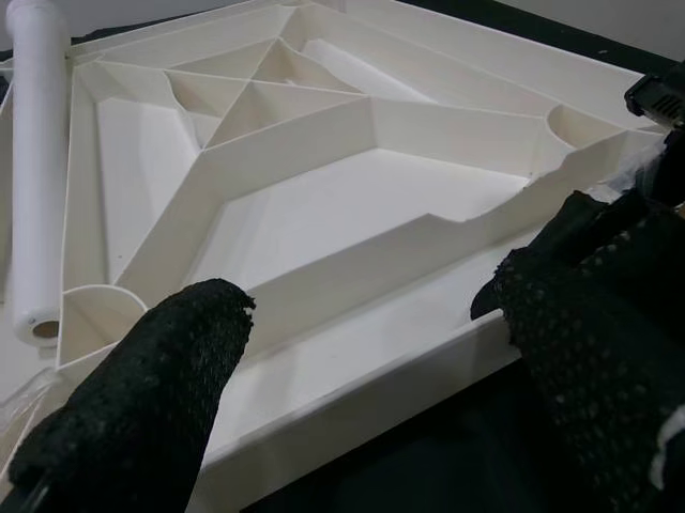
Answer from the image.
### how far away is point (521, 276) from the camera in this shot
~3.5 inches.

### What's the depth of point (583, 131) in this frame?
~8.6 inches.

### Need depth of point (109, 109) from the camera.
~13.1 inches.

### how far is point (399, 478) from point (93, 317) in real life
~4.5 inches.

### Give me the range from the camera to point (93, 317).
~5.7 inches.

### Does the camera see point (253, 367) from a shorter distance than point (399, 478)?
No.

### dist point (253, 367) to point (457, 367)?
~3.1 inches.

